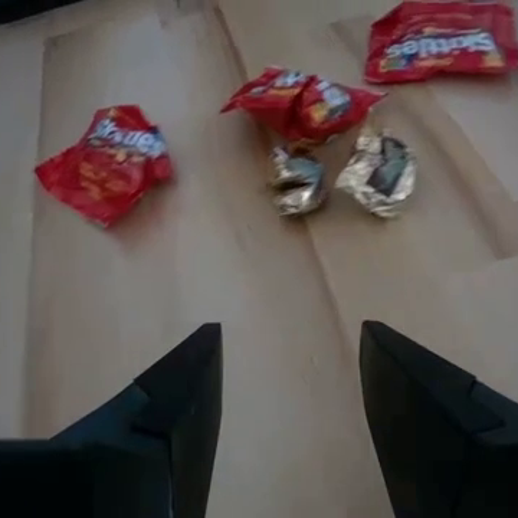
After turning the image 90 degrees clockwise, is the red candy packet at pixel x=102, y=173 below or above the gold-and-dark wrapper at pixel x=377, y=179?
above
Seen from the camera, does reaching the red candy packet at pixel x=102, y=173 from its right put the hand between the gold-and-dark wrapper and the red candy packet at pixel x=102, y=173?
yes
